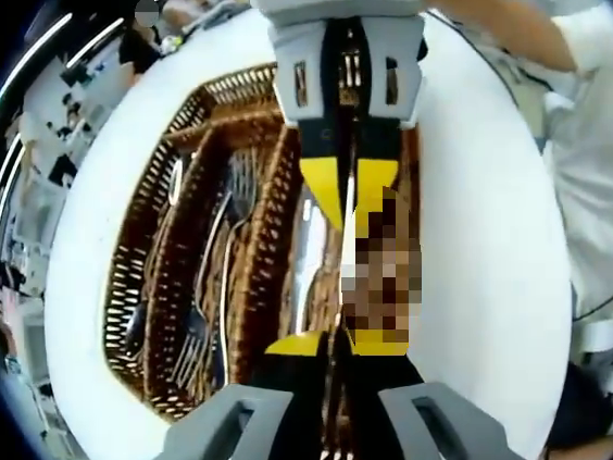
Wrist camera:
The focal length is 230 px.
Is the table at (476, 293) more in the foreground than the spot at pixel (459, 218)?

yep

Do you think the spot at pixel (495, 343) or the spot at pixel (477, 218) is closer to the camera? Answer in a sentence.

The closer one is the spot at pixel (495, 343).

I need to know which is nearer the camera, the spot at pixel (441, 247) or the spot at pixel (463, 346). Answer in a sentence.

It looks like the spot at pixel (463, 346) is nearer.

